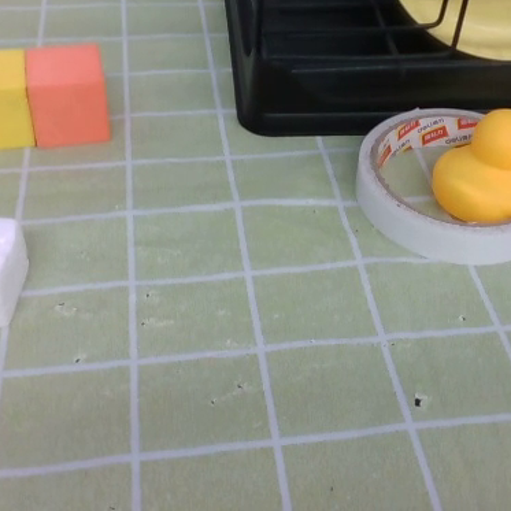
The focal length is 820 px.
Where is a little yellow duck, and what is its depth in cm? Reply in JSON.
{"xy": [481, 178], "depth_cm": 38.1}
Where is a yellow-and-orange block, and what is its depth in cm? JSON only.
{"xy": [37, 96], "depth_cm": 40.8}
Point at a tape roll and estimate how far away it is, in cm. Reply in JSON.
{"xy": [456, 243], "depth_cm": 36.6}
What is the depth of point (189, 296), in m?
0.35
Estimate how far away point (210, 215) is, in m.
0.39
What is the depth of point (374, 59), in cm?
43.0
